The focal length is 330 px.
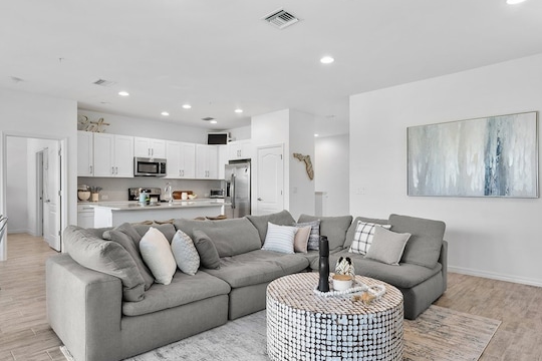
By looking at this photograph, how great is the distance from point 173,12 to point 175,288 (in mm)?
2361

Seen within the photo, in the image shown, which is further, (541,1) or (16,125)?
(16,125)

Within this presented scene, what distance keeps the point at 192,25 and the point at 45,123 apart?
3873 mm

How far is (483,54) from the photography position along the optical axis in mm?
3951

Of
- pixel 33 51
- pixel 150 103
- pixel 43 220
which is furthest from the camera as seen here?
pixel 43 220

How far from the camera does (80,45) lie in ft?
11.8

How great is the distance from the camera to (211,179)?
8.66 m

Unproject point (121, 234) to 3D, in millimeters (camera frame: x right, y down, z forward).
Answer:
(-1191, 431, 2585)

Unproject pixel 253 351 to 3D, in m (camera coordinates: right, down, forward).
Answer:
(-0.13, 1.22, 2.29)

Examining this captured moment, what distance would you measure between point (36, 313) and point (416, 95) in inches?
210

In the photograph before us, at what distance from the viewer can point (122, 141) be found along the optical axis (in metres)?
6.80

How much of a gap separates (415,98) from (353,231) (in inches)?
91.5

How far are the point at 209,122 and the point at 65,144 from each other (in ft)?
10.4

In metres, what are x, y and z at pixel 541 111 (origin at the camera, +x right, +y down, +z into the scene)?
(3.16, -0.80, 3.93)

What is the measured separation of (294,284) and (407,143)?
338 centimetres

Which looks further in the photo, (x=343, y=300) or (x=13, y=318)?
(x=13, y=318)

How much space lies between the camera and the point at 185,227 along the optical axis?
3342mm

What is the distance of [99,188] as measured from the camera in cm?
689

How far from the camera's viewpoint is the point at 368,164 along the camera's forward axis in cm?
540

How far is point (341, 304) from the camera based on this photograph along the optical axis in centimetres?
203

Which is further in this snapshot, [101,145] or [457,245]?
[101,145]

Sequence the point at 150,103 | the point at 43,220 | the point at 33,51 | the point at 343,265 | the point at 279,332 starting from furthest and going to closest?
the point at 43,220
the point at 150,103
the point at 33,51
the point at 343,265
the point at 279,332

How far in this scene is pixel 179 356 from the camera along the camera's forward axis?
2.20 m
